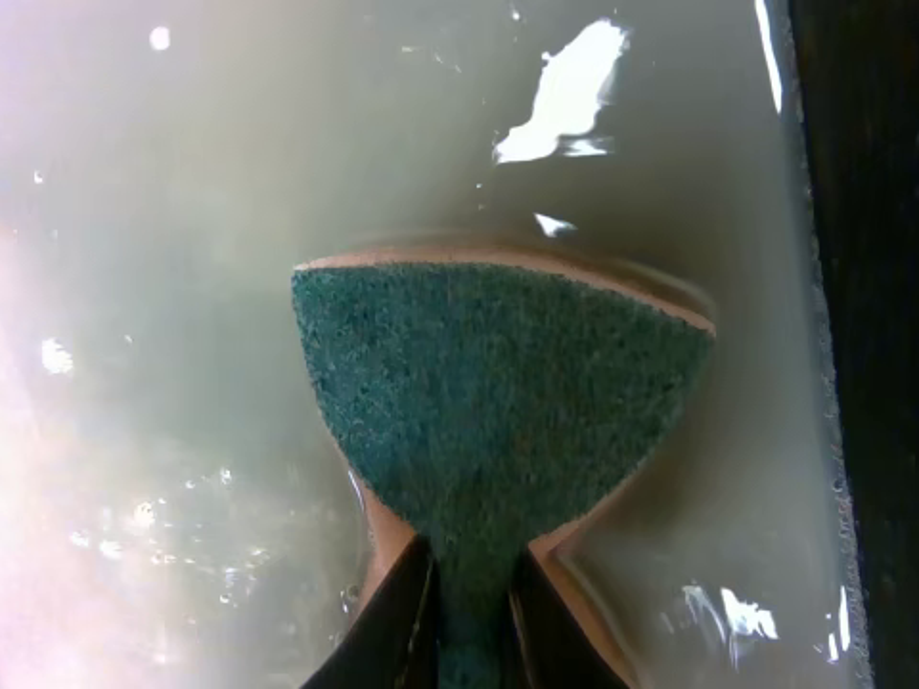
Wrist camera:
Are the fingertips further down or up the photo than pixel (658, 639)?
up

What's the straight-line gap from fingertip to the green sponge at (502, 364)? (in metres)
0.034 metres

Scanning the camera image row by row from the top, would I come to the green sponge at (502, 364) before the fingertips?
yes

